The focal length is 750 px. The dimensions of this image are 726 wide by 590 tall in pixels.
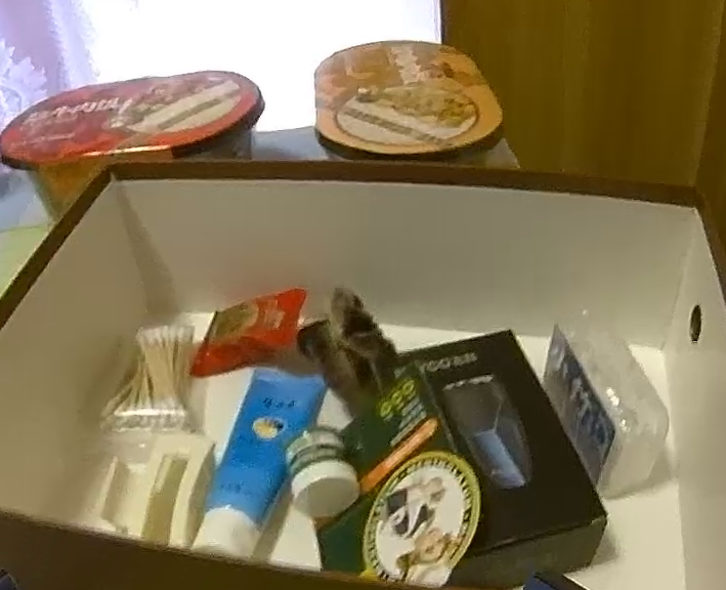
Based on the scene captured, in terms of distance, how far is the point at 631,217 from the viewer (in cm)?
39.4

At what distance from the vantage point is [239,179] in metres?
0.427

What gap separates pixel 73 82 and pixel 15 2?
211mm

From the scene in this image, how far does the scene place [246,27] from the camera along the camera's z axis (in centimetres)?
142.3

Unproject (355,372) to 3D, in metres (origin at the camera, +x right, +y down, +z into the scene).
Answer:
(-0.004, 0.040, 0.398)

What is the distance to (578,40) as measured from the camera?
69.0 centimetres

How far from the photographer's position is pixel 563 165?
775mm

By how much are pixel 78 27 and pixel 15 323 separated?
122.4 centimetres

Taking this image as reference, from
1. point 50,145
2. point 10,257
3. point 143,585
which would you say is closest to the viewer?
point 143,585

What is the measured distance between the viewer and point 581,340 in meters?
0.383

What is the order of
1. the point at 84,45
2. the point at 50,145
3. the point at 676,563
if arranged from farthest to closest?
the point at 84,45 → the point at 50,145 → the point at 676,563

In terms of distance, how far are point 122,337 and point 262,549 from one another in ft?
0.570

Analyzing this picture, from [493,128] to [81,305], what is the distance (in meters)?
0.283

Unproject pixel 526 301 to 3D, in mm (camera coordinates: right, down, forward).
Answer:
(96, 3, 443)

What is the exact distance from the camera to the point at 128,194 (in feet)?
1.461

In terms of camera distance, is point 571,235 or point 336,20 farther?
point 336,20

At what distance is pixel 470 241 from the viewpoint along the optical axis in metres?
0.423

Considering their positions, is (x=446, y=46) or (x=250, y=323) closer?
(x=250, y=323)

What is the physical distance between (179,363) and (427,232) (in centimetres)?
16.2

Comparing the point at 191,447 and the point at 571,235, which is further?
the point at 571,235

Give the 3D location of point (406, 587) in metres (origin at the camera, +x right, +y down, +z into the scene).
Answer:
(0.014, 0.085, 0.213)

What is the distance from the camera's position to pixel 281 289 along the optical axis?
472mm

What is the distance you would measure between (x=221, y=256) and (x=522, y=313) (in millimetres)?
184
